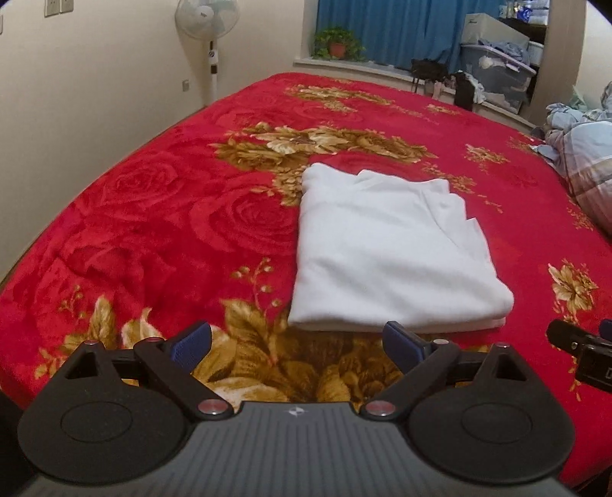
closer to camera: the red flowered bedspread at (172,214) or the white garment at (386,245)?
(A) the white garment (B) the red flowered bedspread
(A) the white garment
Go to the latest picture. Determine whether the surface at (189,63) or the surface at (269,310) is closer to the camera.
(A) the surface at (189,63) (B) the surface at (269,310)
(B) the surface at (269,310)
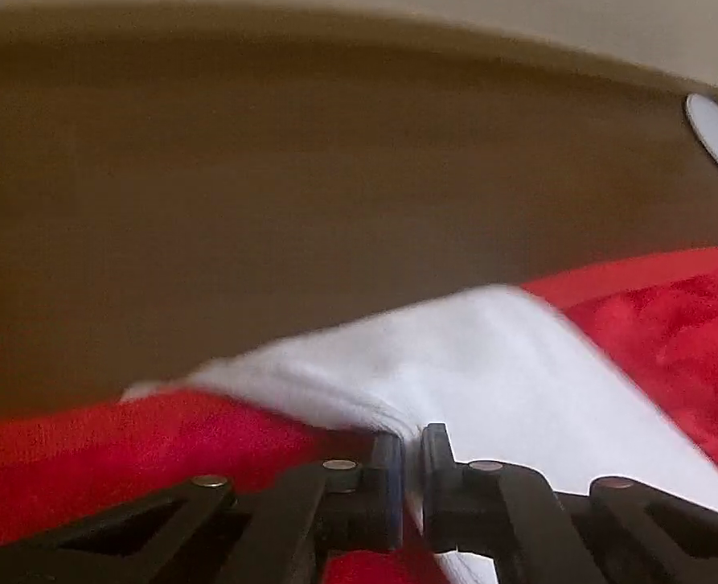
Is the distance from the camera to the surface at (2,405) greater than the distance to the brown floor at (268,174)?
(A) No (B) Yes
(A) No
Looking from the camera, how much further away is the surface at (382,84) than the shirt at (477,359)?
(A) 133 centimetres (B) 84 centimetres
(B) 84 centimetres
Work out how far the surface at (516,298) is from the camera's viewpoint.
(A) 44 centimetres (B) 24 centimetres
(B) 24 centimetres
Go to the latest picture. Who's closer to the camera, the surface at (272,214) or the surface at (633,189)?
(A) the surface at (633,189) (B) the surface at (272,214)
(B) the surface at (272,214)
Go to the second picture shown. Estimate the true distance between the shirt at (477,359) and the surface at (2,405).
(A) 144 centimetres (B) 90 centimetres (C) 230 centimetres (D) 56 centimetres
(D) 56 centimetres
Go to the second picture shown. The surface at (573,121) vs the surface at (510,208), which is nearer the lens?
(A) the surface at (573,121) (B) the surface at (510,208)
(B) the surface at (510,208)
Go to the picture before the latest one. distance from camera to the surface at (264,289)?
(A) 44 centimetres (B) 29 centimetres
(B) 29 centimetres
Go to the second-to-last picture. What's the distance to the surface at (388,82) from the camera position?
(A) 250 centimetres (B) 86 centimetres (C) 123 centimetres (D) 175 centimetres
(D) 175 centimetres
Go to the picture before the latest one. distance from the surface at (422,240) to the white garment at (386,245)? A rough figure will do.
5 centimetres
